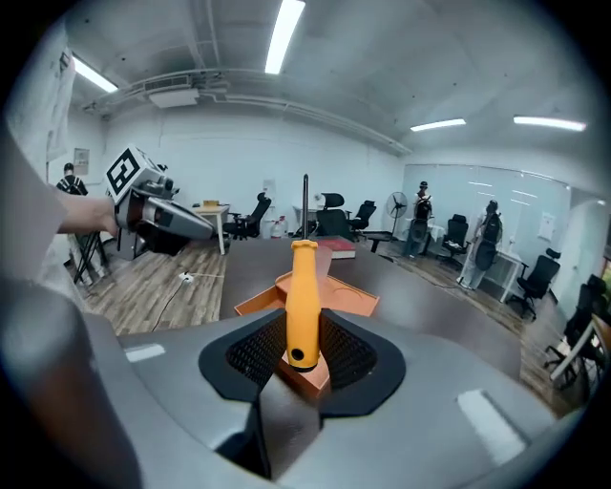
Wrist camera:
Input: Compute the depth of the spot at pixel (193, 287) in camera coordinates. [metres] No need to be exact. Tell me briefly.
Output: Seen from the camera, the spot at pixel (193, 287) lies at a depth of 1.37 metres.
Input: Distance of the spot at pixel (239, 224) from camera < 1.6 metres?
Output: No
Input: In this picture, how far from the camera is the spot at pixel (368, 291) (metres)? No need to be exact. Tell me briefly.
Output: From the lens, the spot at pixel (368, 291) is about 0.47 metres away.
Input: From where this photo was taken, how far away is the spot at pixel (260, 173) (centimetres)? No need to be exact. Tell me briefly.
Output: Along the camera's viewing axis, the spot at pixel (260, 173) is 275 centimetres out.
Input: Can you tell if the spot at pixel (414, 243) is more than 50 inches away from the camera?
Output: Yes
